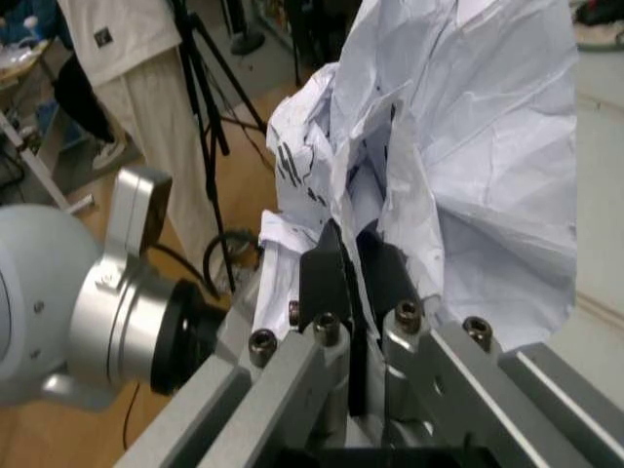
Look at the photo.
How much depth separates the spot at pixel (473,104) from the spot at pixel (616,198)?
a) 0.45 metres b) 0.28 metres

b)

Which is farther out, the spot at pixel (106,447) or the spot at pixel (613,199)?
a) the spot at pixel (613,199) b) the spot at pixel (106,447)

b)

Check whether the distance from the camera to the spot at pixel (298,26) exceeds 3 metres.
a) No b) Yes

a)

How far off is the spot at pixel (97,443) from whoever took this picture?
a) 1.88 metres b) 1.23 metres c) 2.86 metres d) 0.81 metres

b)

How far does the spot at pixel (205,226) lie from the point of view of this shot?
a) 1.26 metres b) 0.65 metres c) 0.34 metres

a)

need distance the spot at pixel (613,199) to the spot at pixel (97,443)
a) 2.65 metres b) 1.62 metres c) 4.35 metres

b)

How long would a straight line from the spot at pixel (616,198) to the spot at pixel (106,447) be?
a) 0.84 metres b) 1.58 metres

b)

